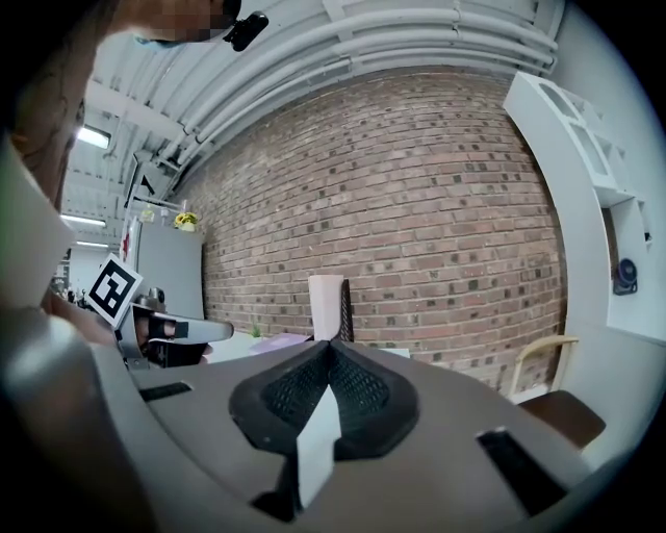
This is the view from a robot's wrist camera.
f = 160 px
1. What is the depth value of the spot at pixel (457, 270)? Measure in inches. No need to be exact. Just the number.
22
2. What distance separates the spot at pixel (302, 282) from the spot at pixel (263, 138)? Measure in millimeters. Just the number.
1190
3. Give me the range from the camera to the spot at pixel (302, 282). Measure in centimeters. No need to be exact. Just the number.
79
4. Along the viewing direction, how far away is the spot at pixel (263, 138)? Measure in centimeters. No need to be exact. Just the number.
101
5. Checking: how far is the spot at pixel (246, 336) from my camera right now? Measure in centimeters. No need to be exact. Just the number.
83
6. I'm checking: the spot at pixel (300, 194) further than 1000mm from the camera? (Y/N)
N.
